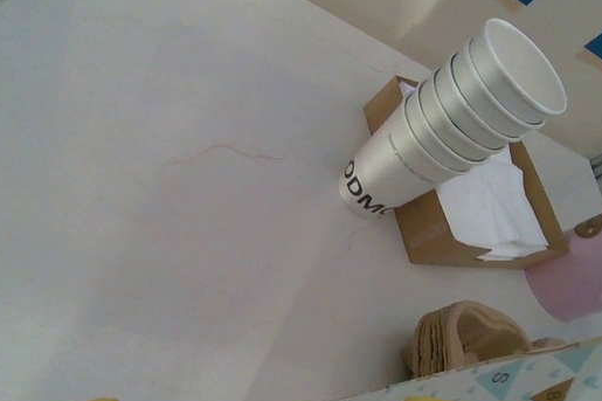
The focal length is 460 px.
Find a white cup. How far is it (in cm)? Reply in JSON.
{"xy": [510, 63], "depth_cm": 32.2}
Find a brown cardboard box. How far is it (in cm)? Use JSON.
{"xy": [430, 243], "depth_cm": 45.5}
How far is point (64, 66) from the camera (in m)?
0.376
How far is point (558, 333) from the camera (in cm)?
55.4
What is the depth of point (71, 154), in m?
0.347
